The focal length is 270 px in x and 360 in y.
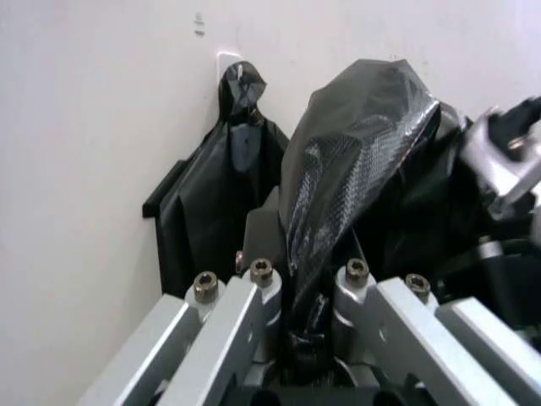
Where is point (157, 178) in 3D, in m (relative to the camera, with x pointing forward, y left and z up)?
(0.417, 0.168, 0.029)

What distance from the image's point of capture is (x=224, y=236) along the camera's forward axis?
0.413 metres

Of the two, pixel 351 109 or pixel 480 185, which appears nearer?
pixel 351 109

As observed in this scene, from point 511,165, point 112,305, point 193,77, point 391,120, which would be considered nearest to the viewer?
point 391,120

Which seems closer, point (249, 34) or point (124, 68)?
point (124, 68)

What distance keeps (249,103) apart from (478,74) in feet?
3.383

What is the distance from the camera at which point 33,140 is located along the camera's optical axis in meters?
0.337

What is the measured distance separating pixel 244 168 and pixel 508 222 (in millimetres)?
342

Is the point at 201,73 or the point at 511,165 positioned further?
the point at 201,73

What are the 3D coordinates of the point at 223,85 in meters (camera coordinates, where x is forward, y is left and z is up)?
(0.448, 0.073, 0.145)

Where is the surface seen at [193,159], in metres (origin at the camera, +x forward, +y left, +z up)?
(0.417, 0.112, 0.050)

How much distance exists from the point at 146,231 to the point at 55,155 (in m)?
0.134

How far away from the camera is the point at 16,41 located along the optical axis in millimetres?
328

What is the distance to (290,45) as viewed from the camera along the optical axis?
21.64 inches

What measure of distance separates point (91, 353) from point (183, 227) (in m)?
0.181

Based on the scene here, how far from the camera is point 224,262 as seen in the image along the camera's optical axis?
1.355ft

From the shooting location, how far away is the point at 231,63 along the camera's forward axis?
479mm

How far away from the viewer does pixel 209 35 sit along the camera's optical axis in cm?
45.8

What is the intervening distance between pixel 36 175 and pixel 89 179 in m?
0.055

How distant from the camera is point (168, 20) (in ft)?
1.388

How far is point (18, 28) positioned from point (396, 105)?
1.424 feet

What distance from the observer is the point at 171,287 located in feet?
1.237

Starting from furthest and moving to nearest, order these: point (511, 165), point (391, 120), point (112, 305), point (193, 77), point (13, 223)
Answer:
point (193, 77)
point (112, 305)
point (13, 223)
point (511, 165)
point (391, 120)
